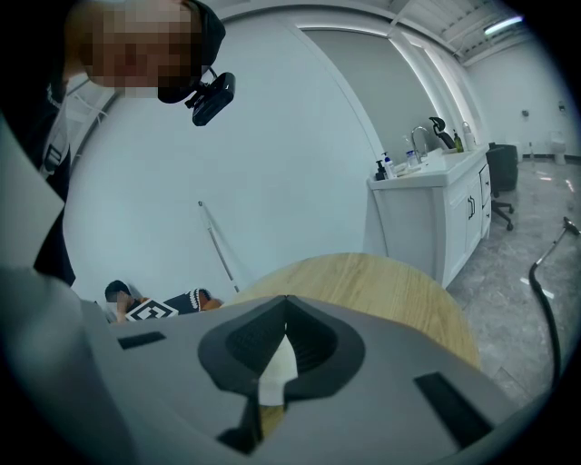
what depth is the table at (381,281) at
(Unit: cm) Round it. 22 centimetres from the camera.
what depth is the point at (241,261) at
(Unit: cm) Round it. 82 centimetres from the camera.
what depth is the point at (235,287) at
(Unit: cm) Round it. 78 centimetres from the camera.
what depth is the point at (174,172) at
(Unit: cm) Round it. 68 centimetres from the camera.
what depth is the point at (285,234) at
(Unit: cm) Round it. 81 centimetres from the camera.
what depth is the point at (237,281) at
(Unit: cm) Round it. 84 centimetres from the camera.
